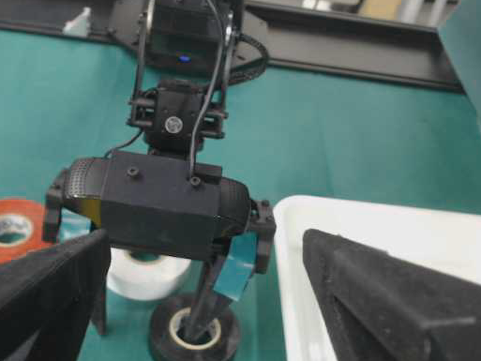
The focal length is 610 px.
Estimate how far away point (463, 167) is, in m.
0.644
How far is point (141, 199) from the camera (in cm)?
30.4
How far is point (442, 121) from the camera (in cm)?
70.9
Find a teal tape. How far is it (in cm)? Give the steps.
Pixel: (238, 266)
Endpoints: (227, 296), (252, 232)
Size in the image = sqrt((252 - 227)^2 + (296 - 232)^2) = 69 px
Real size: about 4.0 cm
Depth = focal length * real size / size in the image = 610 * 4.0 / 69 = 35.4 cm
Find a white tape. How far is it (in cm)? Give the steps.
Pixel: (137, 279)
Endpoints: (144, 300), (150, 261)
Size in the image = sqrt((150 - 144)^2 + (300 - 261)^2) = 39 px
Real size: about 2.9 cm
Depth = focal length * real size / size in the image = 610 * 2.9 / 39 = 45.4 cm
